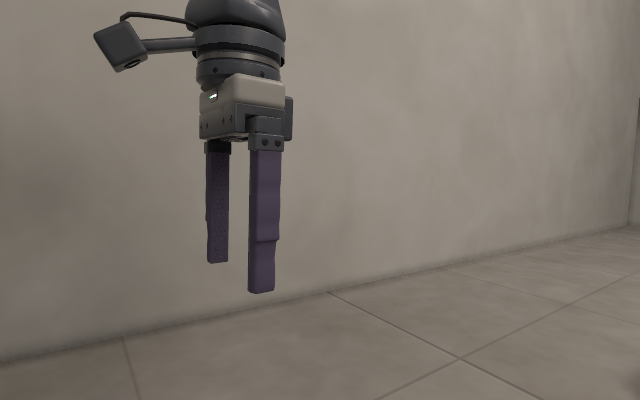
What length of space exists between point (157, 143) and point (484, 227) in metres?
1.516

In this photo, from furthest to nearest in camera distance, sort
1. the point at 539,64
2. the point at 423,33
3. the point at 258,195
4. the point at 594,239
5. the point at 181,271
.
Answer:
1. the point at 594,239
2. the point at 539,64
3. the point at 423,33
4. the point at 181,271
5. the point at 258,195

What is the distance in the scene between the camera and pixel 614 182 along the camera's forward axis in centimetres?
279.7

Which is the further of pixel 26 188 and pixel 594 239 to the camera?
pixel 594 239

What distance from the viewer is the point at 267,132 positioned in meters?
0.231

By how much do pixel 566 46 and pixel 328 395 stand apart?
95.20 inches

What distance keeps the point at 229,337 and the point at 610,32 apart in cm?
319.2

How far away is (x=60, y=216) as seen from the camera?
73.9 cm

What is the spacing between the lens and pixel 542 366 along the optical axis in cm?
74.7

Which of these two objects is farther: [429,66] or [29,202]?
[429,66]

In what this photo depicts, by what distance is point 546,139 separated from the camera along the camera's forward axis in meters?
2.032

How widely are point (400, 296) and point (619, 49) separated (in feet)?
9.352

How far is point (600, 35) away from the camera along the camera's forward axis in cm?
237.2

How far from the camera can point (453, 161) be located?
152.7 cm

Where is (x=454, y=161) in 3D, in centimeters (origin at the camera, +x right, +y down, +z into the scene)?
(59.1, -16.9, 153.1)

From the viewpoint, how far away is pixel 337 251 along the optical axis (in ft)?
3.899

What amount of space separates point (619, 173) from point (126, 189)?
3.551 metres

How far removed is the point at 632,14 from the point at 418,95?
8.730 feet

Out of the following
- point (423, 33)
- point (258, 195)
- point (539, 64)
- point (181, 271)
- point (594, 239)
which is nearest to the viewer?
point (258, 195)

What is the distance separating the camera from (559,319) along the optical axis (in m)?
0.998

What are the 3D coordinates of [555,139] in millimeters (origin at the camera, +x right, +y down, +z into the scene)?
(1420, -365, 2102)

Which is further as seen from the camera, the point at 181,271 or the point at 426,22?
the point at 426,22

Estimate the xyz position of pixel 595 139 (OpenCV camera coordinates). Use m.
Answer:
(1.960, -0.430, 2.480)
